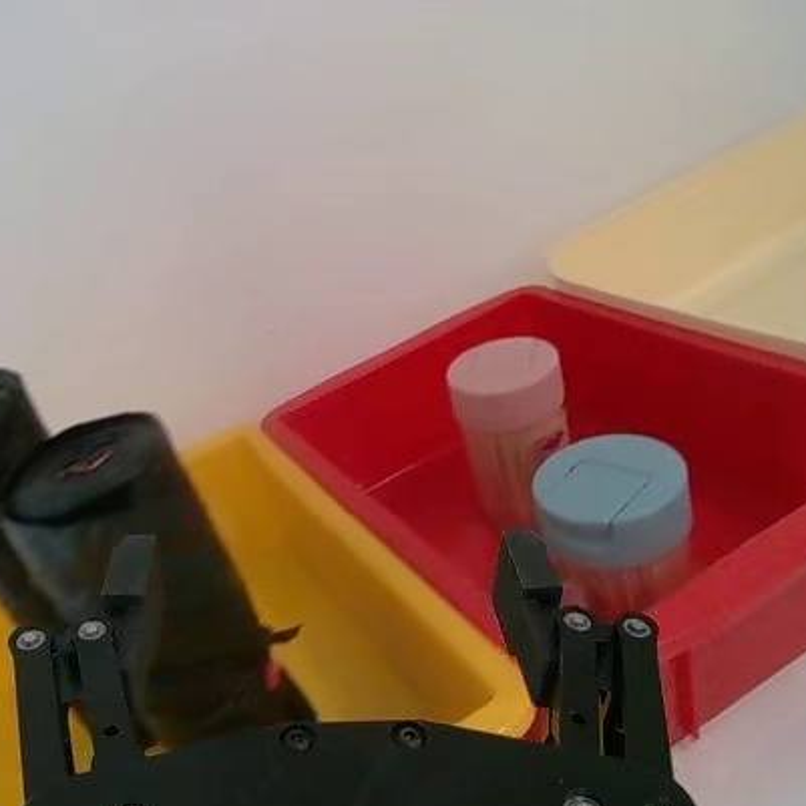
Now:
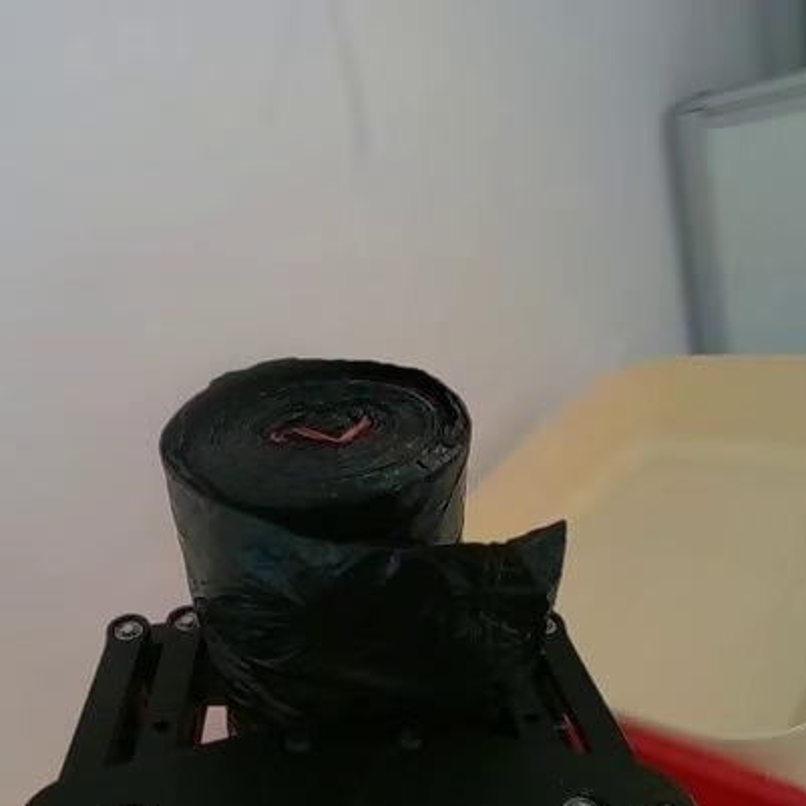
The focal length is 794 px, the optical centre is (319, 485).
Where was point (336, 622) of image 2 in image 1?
moved
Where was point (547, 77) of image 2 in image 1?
out of view
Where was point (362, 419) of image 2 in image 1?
moved
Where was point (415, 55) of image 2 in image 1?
out of view
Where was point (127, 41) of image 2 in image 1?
out of view
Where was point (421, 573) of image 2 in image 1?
moved
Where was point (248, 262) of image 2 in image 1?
out of view
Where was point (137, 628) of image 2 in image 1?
on the gripper
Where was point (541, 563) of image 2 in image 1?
on the gripper
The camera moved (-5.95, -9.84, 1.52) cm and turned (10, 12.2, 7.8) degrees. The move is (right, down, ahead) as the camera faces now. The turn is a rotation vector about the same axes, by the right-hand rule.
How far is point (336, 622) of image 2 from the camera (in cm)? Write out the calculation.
Same point in image 1: it moved, so can't triangulate
Depth by eye ≈ 11.4 cm
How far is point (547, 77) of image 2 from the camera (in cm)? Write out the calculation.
Same point in image 1: out of view, so can't triangulate
Depth by eye ≈ 58.2 cm
